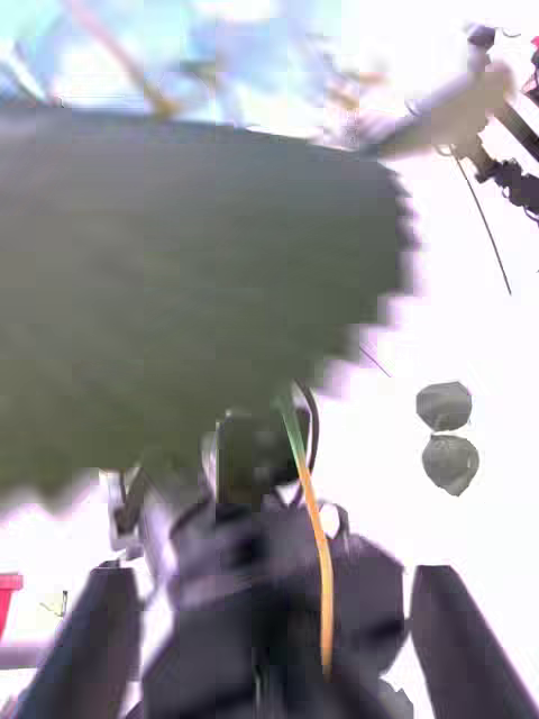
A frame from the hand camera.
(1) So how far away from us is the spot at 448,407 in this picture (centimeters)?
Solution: 82.7
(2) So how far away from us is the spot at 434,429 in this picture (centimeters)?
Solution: 83.5
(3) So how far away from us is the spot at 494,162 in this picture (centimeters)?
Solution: 84.0
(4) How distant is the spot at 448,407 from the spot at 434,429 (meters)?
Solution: 0.050
